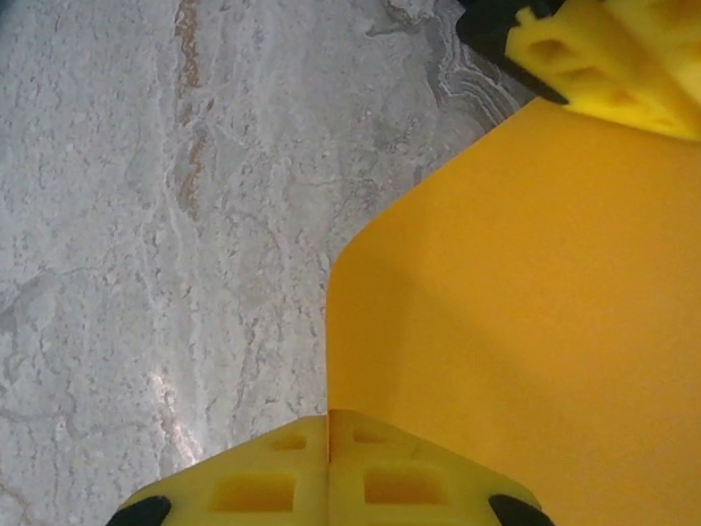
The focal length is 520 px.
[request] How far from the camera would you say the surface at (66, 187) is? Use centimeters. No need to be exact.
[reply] About 19 centimeters.
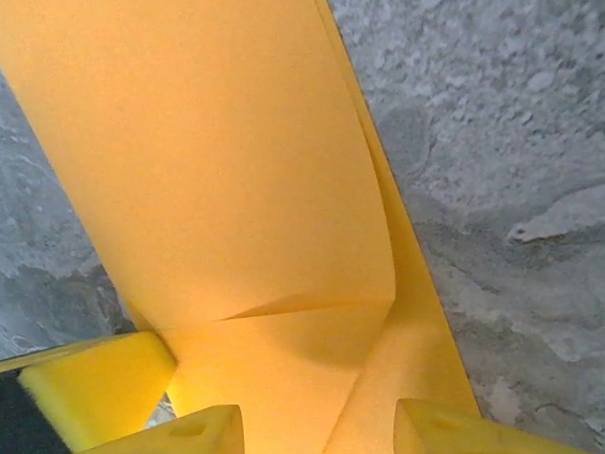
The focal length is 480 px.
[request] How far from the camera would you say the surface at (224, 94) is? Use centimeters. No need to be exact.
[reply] About 10 centimeters.
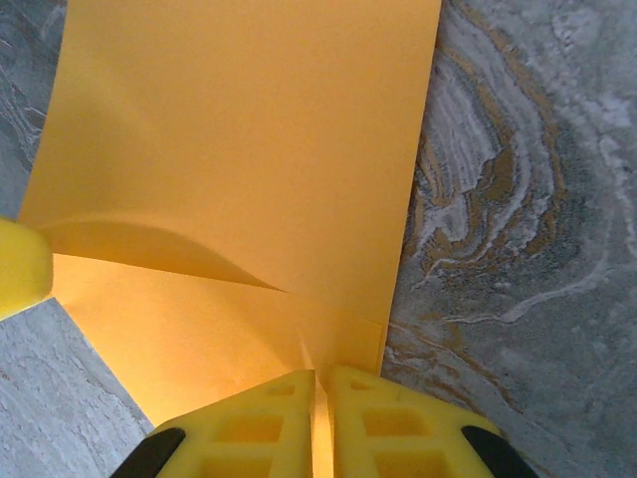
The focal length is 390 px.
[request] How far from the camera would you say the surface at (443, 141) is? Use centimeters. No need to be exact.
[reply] About 8 centimeters.
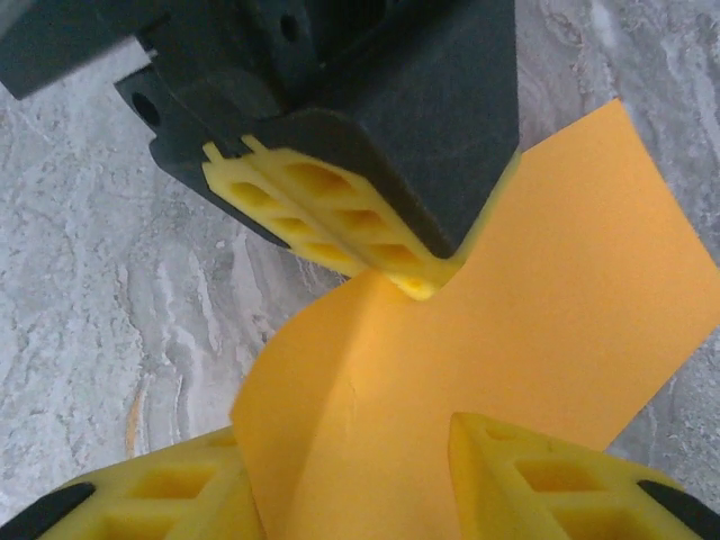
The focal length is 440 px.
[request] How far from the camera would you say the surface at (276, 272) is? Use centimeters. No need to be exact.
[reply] About 15 centimeters.
